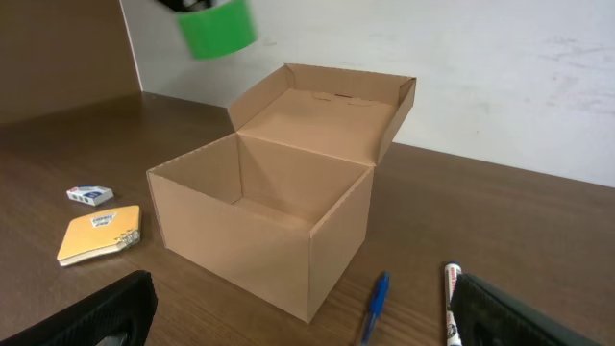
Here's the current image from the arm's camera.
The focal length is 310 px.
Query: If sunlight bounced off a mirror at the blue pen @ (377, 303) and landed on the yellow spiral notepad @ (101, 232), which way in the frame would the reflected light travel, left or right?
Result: left
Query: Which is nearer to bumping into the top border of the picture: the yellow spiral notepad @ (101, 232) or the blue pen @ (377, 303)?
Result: the yellow spiral notepad
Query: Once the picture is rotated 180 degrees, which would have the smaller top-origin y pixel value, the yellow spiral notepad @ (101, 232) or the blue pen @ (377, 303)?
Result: the blue pen
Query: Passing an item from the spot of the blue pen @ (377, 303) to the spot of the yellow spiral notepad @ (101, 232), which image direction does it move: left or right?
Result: left
